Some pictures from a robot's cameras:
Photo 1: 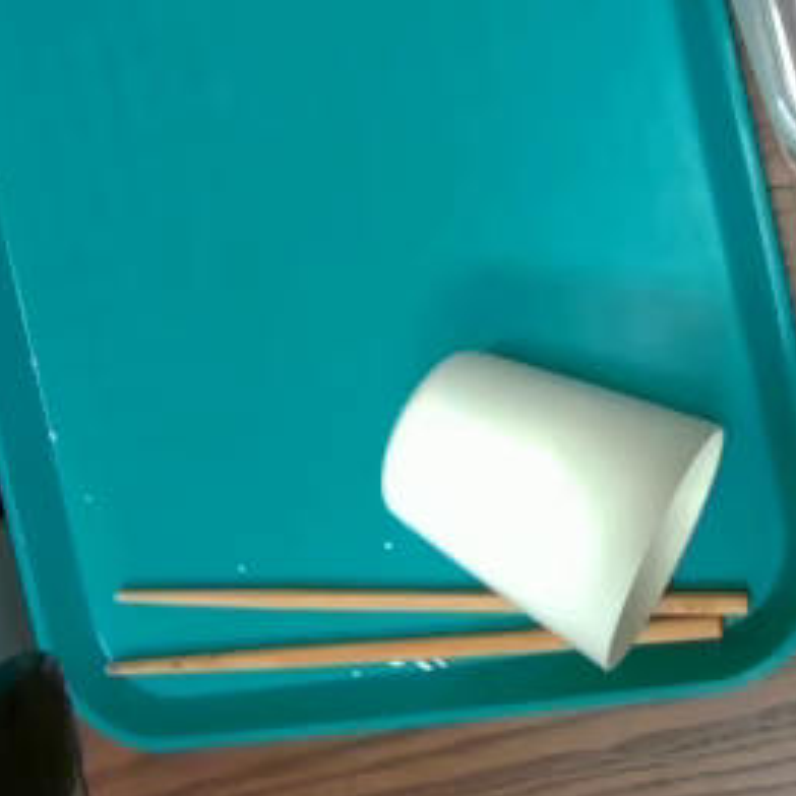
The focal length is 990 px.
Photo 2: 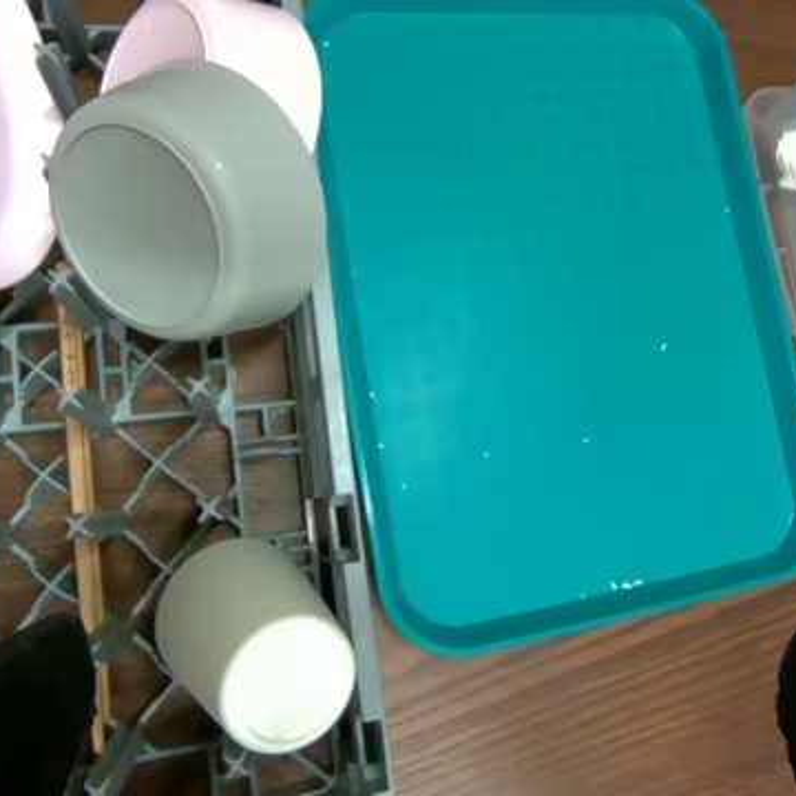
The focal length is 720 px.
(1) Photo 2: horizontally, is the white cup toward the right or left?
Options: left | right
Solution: left
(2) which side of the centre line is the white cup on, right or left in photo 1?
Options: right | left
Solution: right
